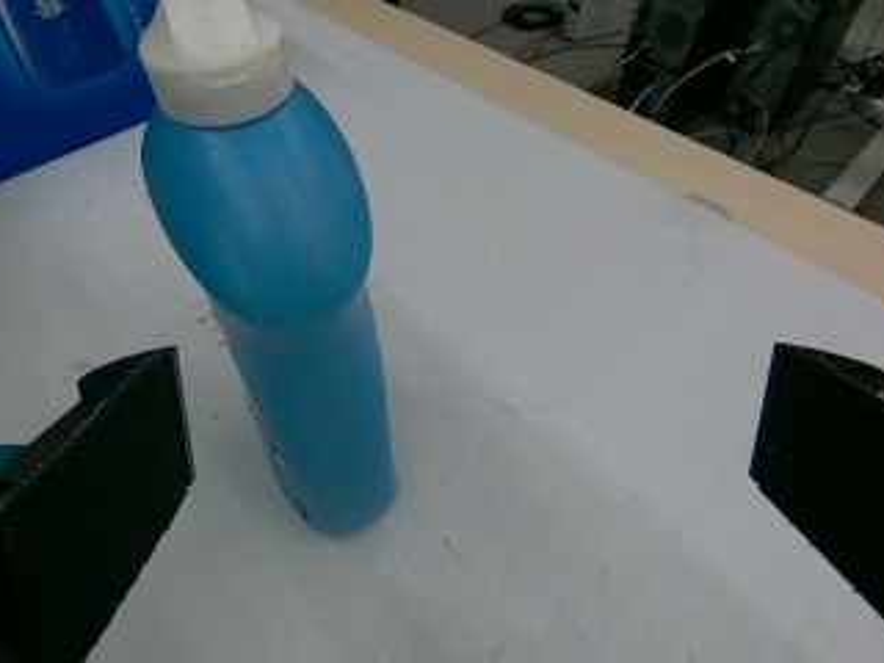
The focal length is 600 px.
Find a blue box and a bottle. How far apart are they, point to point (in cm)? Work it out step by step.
Blue box: pixel (1, 84), depth: about 38.5 cm
Bottle: pixel (291, 319), depth: about 14.4 cm
Difference across the image: about 28.2 cm
Depth difference = 38.5 - 14.4 = 24.1 cm
Total distance = sqrt(difference across the image^2 + depth difference^2) = sqrt(28.2^2 + 24.1^2) = 37.1 cm
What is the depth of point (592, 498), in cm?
26.1
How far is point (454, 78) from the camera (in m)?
0.518
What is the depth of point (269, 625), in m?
0.234
